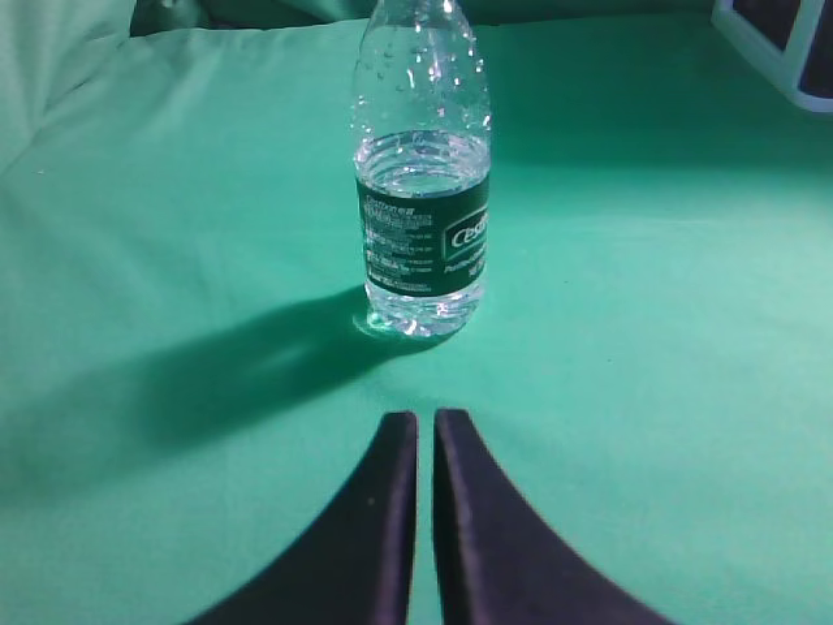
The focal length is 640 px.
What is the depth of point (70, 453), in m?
0.28
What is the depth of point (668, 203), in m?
0.41
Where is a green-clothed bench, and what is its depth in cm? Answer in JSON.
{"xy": [651, 392], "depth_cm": 29.3}
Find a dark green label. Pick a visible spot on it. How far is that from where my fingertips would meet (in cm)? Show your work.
Where the fingertips would meet: at (428, 459), depth ≈ 12.0 cm
Dark green label: at (423, 244), depth ≈ 27.9 cm
Ahead = object depth - fingertip depth = 27.9 - 12.0 = 15.9 cm
Right of the fingertips ≈ 0.1 cm
Down from the fingertips ≈ -5.2 cm
Total distance = √(ahead² + right² + down²) = √(15.9² + 0.1² + (-5.2)²) = 16.7 cm
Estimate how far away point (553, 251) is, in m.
0.38
